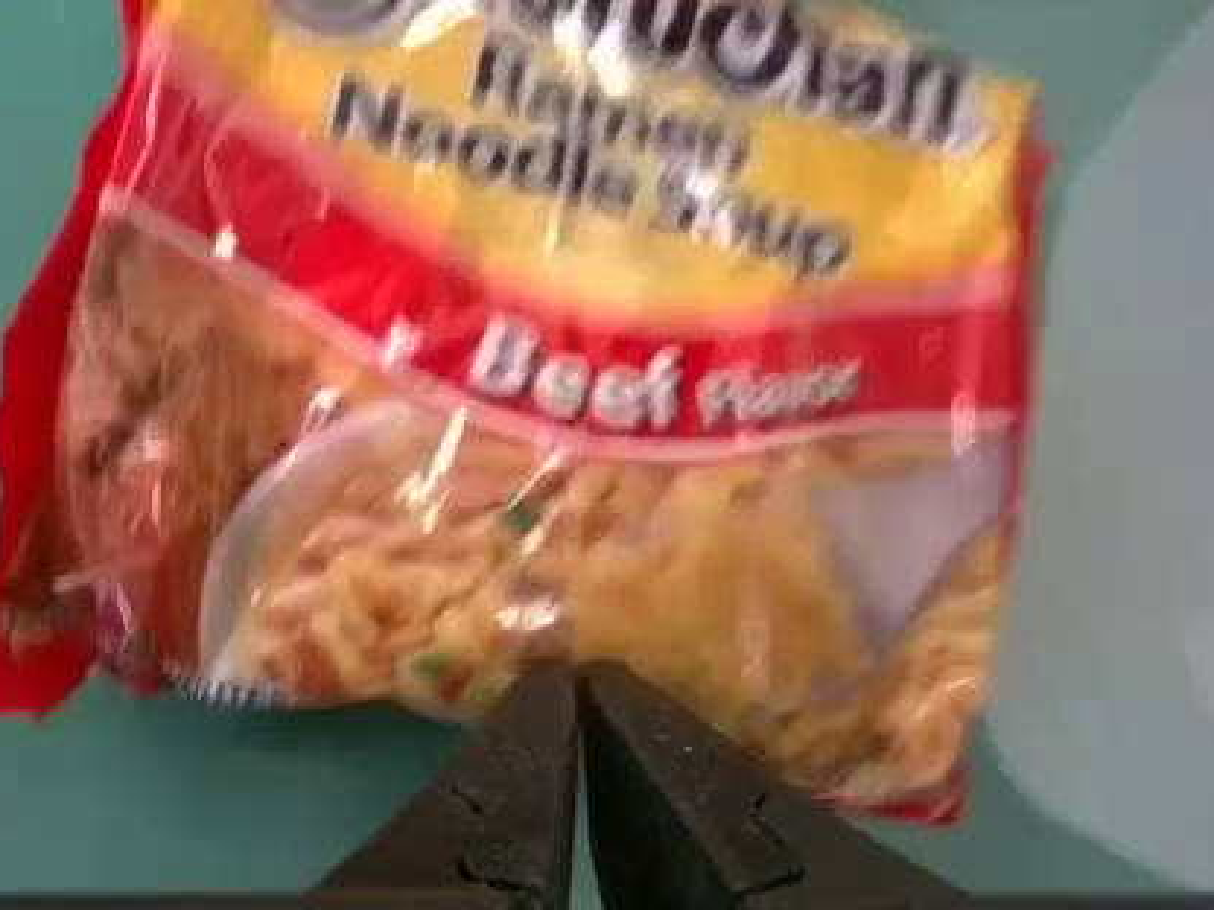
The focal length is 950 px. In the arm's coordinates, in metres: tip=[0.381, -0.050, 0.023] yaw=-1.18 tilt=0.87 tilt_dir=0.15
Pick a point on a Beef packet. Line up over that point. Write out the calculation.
Beef packet: at (515, 409)
Going straight down, the gripper lands at: (524, 747)
Gap right in the picture: about -0.013 m
Gap up in the picture: about 0.026 m
Picture right, in the arm's axes = (cos(yaw), sin(yaw)) = (cos(-1.18), sin(-1.18)) = (0.381, -0.925)
Picture up, in the arm's axes = (-sin(yaw), cos(yaw)) = (0.925, 0.381)
Move = gap right * picture right + gap up * picture up = -0.013 * (0.381, -0.925) + 0.026 * (0.925, 0.381) = (0.019, 0.022) m
Goal = tip + move = (0.381, -0.050) + (0.019, 0.022) = (0.400, -0.028) m
Length of the move = sqrt(0.019^2 + 0.022^2) = 0.029 m
Lined up to begin with (within 0.02 m)? 0.029 >= 0.02, so no
